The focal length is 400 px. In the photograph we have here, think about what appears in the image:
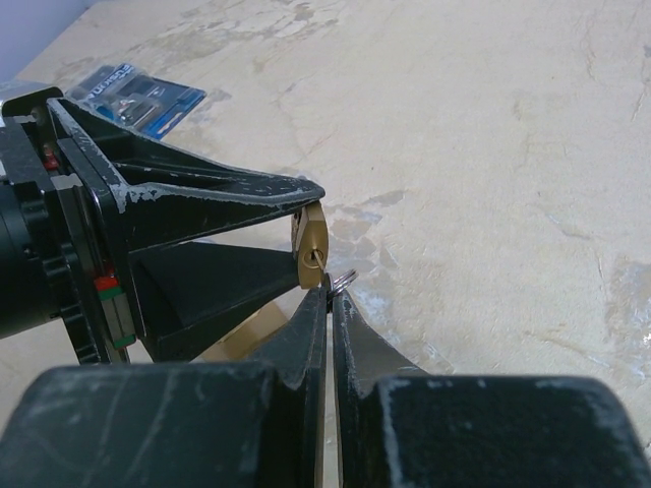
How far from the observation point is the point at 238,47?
485 millimetres

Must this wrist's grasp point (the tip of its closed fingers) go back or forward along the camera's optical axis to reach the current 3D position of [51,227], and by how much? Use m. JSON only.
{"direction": "back", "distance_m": 0.038}

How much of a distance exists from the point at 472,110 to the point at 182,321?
0.306 metres

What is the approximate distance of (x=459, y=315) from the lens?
0.250m

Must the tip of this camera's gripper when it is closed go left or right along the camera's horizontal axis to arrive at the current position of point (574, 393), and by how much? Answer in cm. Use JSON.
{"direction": "right", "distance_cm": 2.1}

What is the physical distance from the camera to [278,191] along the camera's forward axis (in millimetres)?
160

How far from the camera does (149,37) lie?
21.52 inches

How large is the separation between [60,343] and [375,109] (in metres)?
0.325

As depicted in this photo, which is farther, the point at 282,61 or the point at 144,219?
the point at 282,61

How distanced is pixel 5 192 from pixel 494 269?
253mm

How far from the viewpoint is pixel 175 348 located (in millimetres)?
155

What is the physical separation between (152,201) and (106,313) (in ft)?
0.135

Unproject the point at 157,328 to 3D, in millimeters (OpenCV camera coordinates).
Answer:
(-67, 30, 152)

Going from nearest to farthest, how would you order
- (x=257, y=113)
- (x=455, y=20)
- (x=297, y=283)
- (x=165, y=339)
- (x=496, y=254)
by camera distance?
1. (x=165, y=339)
2. (x=297, y=283)
3. (x=496, y=254)
4. (x=257, y=113)
5. (x=455, y=20)

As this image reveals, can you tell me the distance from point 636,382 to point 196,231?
0.235 metres

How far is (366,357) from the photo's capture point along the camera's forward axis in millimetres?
85

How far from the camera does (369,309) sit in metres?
0.263

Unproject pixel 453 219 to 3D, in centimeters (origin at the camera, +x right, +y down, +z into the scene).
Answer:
(8.7, -2.3, 29.0)

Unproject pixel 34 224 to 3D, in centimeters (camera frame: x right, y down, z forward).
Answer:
(-8.3, -0.7, 11.0)

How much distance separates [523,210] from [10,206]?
28.5 cm

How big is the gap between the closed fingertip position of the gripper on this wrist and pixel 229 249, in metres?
0.066

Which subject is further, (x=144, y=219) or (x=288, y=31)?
(x=288, y=31)

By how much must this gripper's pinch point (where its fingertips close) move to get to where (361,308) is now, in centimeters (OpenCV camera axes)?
(2.0, 2.1, 11.5)

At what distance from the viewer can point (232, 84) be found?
441mm

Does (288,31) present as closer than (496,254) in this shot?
No

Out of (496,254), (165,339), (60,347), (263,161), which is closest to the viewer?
(165,339)

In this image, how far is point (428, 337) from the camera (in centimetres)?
24.6
